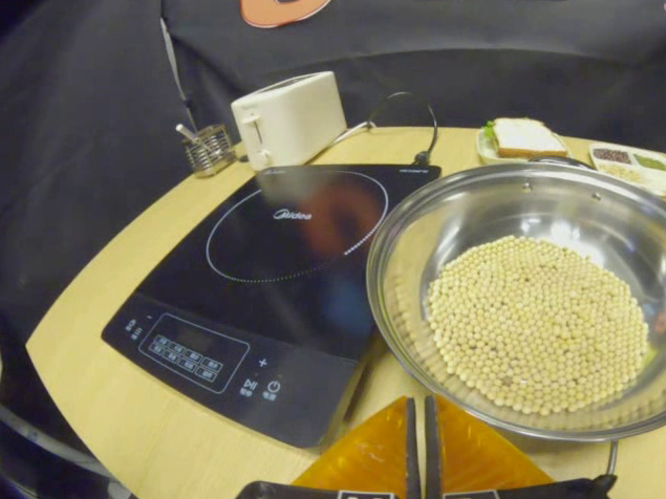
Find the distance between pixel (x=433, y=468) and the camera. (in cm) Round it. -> 8 centimetres
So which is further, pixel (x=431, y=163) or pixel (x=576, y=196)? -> pixel (x=431, y=163)
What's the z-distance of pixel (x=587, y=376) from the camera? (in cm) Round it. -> 16 centimetres
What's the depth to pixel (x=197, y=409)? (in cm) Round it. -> 24 centimetres
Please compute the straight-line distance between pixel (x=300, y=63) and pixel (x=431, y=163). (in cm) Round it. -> 51 centimetres
